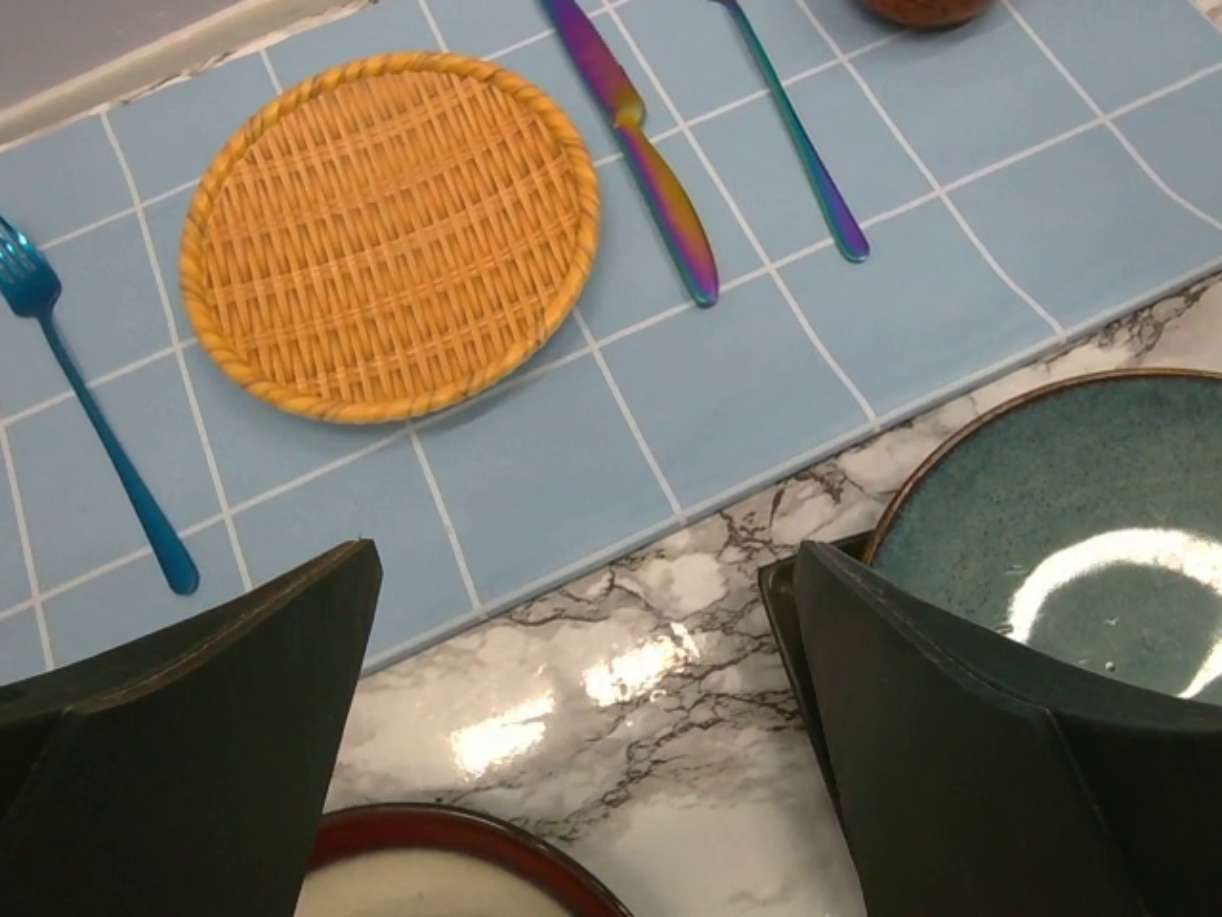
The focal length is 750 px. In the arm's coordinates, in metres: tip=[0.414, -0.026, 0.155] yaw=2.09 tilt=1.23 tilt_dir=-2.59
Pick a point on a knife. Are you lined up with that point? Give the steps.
Knife: pixel (604, 77)
Where the gripper would land, going straight down: (634, 645)
Offset right in the picture ~ -0.009 m
Offset up in the picture ~ 0.257 m
Picture right, in the arm's axes = (cos(yaw), sin(yaw)) = (cos(2.09), sin(2.09)) = (-0.496, 0.868)
Picture up, in the arm's axes = (-sin(yaw), cos(yaw)) = (-0.868, -0.496)
Move = offset right * picture right + offset up * picture up = -0.009 * (-0.496, 0.868) + 0.257 * (-0.868, -0.496) = (-0.219, -0.135) m
Target = tip + move = (0.414, -0.026) + (-0.219, -0.135) = (0.195, -0.161) m
Length of the move = sqrt((-0.219)**2 + (-0.135)**2) = 0.257 m
Lined up (within 0.02 m)? 0.257 >= 0.02, so no
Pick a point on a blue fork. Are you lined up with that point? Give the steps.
Blue fork: pixel (31, 287)
Where the gripper would land, going straight down: (634, 645)
Offset right in the picture ~ -0.268 m
Offset up in the picture ~ 0.159 m
Picture right, in the arm's axes = (cos(yaw), sin(yaw)) = (cos(2.09), sin(2.09)) = (-0.496, 0.868)
Picture up, in the arm's axes = (-sin(yaw), cos(yaw)) = (-0.868, -0.496)
Move = offset right * picture right + offset up * picture up = -0.268 * (-0.496, 0.868) + 0.159 * (-0.868, -0.496) = (-0.005, -0.311) m
Target = tip + move = (0.414, -0.026) + (-0.005, -0.311) = (0.409, -0.337) m
Length of the move = sqrt((-0.005)**2 + (-0.311)**2) = 0.311 m
Lined up (within 0.02 m)? 0.311 >= 0.02, so no
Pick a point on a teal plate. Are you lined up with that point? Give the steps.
Teal plate: pixel (1058, 526)
Where the gripper would land, going straight down: (634, 645)
Offset right in the picture ~ 0.145 m
Offset up in the picture ~ 0.032 m
Picture right, in the arm's axes = (cos(yaw), sin(yaw)) = (cos(2.09), sin(2.09)) = (-0.496, 0.868)
Picture up, in the arm's axes = (-sin(yaw), cos(yaw)) = (-0.868, -0.496)
Move = offset right * picture right + offset up * picture up = 0.145 * (-0.496, 0.868) + 0.032 * (-0.868, -0.496) = (-0.100, 0.110) m
Target = tip + move = (0.414, -0.026) + (-0.100, 0.110) = (0.314, 0.084) m
Length of the move = sqrt((-0.100)**2 + 0.110**2) = 0.149 m
Lined up (within 0.02 m)? 0.149 >= 0.02, so no
